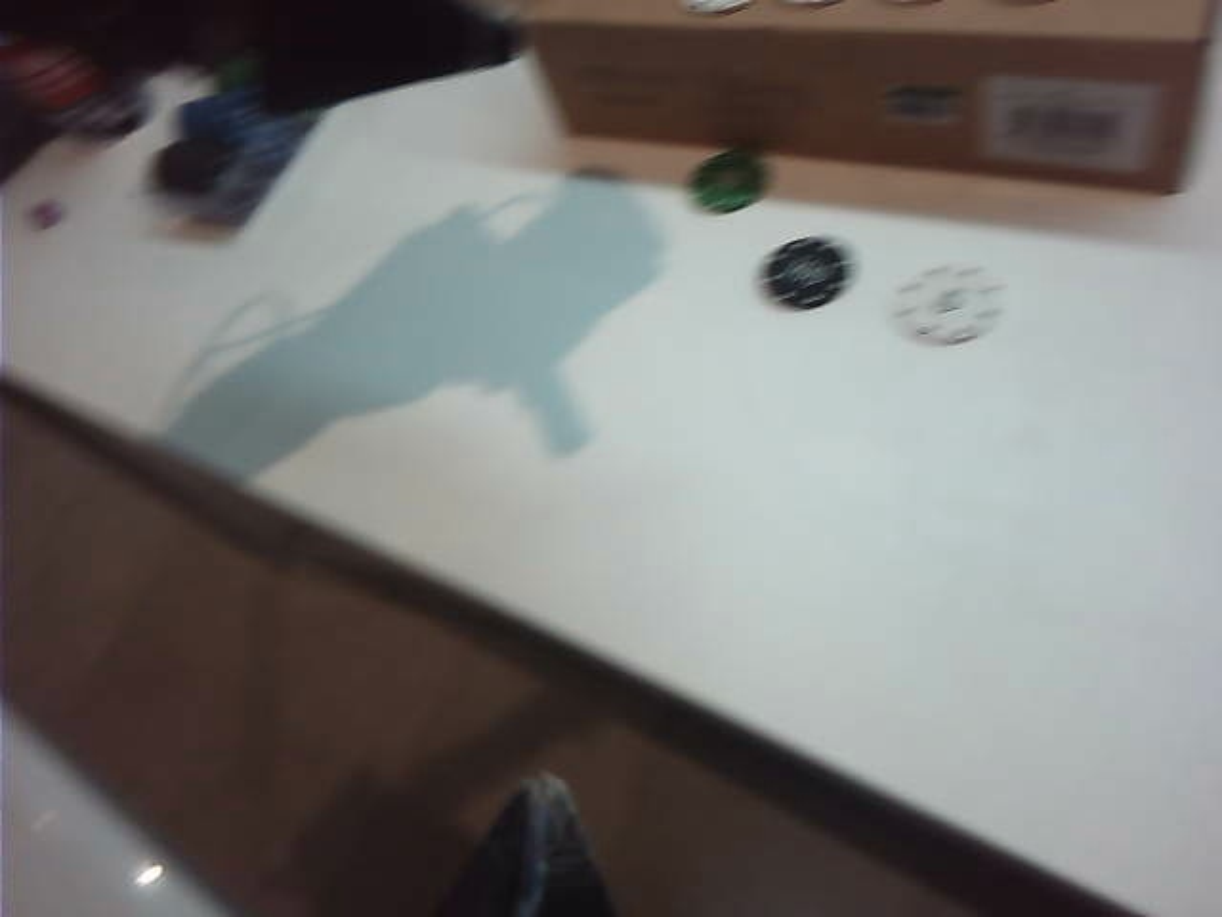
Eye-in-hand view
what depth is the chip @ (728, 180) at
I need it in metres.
That's 0.414 m.

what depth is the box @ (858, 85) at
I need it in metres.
That's 0.361 m.

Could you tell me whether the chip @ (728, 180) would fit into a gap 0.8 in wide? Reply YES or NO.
NO

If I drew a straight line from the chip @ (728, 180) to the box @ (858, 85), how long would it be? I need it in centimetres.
Around 7.4 cm.

